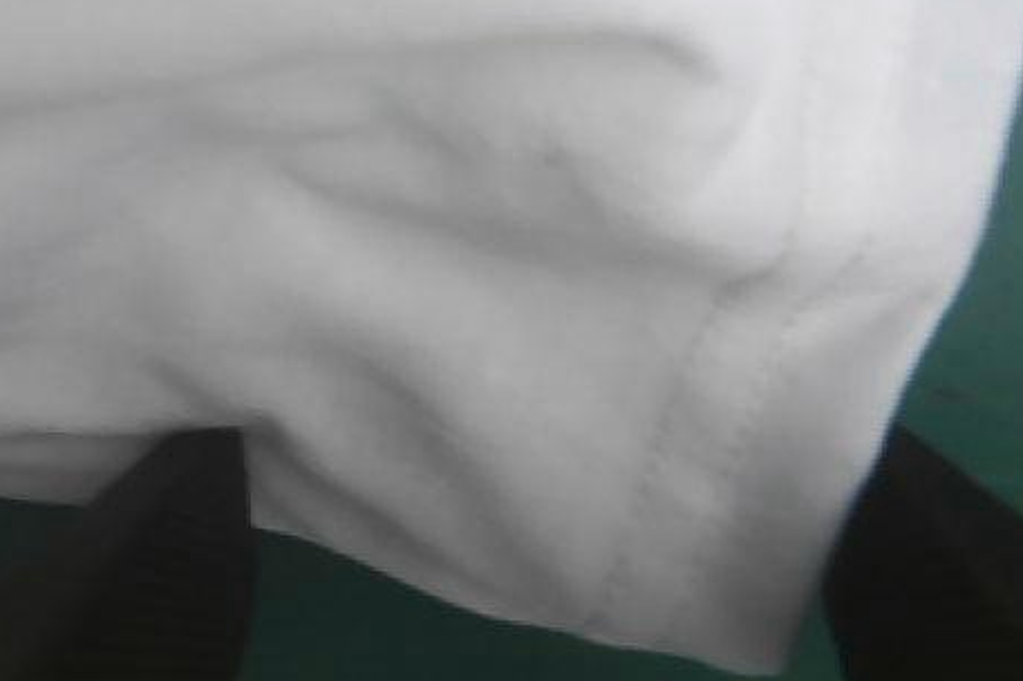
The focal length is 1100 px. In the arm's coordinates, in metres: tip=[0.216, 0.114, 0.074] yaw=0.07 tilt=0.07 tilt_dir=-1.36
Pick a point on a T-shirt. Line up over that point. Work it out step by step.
T-shirt: at (468, 171)
Going straight down, the gripper lands at: (522, 498)
Gap right in the image ≈ -0.006 m
Gap up in the image ≈ 0.044 m
Image right, in the arm's axes = (cos(yaw), sin(yaw)) = (cos(0.07), sin(0.07)) = (0.998, 0.070)
Image up, in the arm's axes = (-sin(yaw), cos(yaw)) = (-0.070, 0.998)
Move = gap right * image right + gap up * image up = -0.006 * (0.998, 0.070) + 0.044 * (-0.070, 0.998) = (-0.009, 0.043) m
New position = tip + move = (0.216, 0.114) + (-0.009, 0.043) = (0.207, 0.157) m
Distance to move = sqrt((-0.009)^2 + 0.043^2) = 0.044 m
Already lined up (within 0.02 m)? 0.044 >= 0.02, so no
